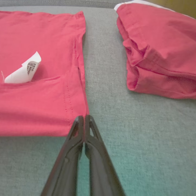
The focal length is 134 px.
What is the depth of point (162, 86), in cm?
15.1
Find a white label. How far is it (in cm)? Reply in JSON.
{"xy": [23, 70], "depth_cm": 14.5}
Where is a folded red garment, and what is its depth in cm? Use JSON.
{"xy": [180, 54], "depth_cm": 14.9}
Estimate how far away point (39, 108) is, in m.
0.131
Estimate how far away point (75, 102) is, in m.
0.131
